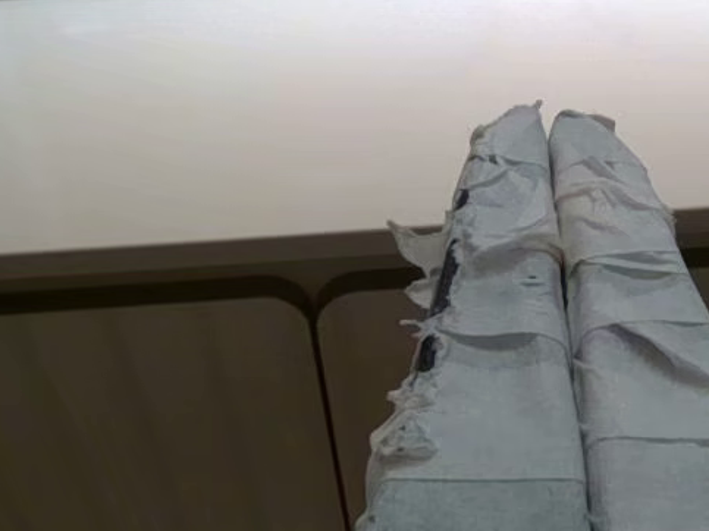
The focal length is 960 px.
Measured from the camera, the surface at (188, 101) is 55.8 centimetres away.
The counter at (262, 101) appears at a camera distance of 55.1 centimetres.
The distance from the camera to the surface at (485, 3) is 61.9 centimetres.
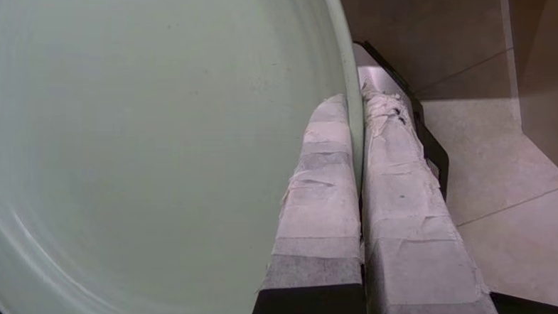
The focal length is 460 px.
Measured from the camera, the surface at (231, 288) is 18.1 centimetres away.
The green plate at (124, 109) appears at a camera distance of 18.7 centimetres.
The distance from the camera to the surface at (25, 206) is 21.1 centimetres.
